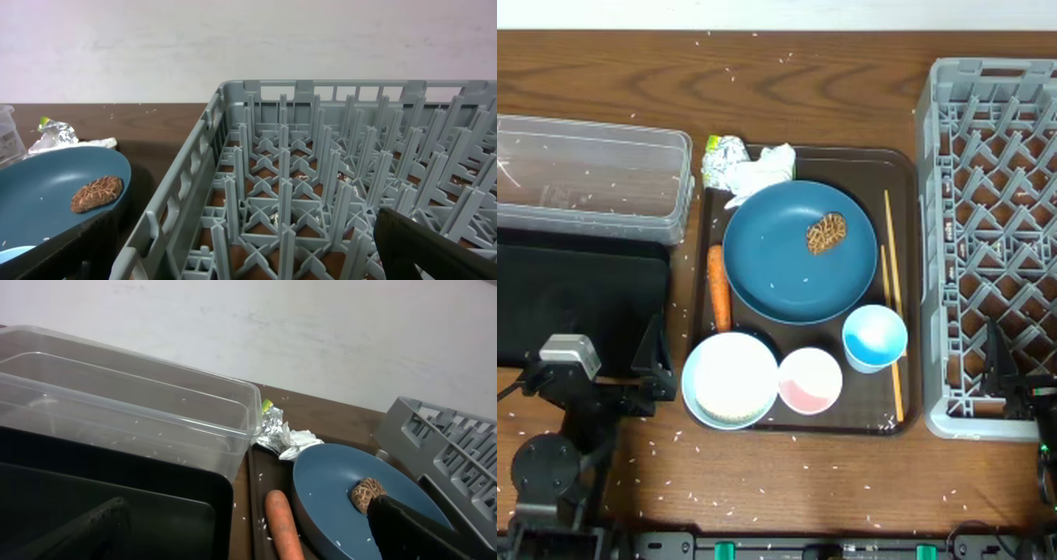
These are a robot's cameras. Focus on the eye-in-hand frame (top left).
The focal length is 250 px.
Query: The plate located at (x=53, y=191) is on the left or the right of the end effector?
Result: left
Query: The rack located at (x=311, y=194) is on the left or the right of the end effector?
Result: right
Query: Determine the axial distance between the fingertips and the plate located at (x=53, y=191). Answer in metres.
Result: 0.217
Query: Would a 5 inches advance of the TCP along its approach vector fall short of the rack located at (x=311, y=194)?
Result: Yes
